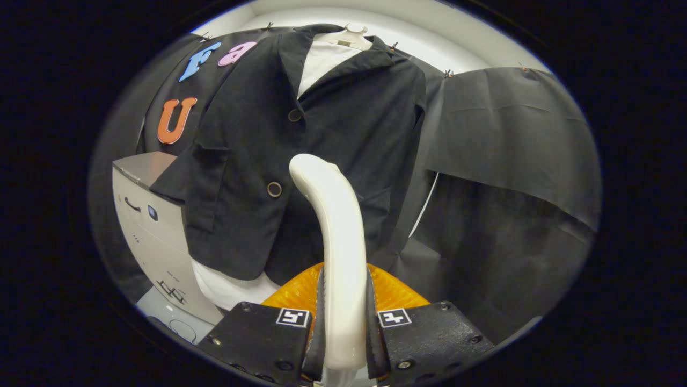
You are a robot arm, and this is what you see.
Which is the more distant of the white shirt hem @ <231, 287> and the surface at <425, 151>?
surface at <425, 151>

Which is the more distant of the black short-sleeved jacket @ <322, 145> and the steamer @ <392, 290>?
black short-sleeved jacket

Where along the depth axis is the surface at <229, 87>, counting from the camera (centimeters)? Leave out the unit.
17.8

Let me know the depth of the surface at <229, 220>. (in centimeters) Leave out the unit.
21.4

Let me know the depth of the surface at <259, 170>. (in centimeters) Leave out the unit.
21.6

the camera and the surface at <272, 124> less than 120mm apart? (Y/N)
N

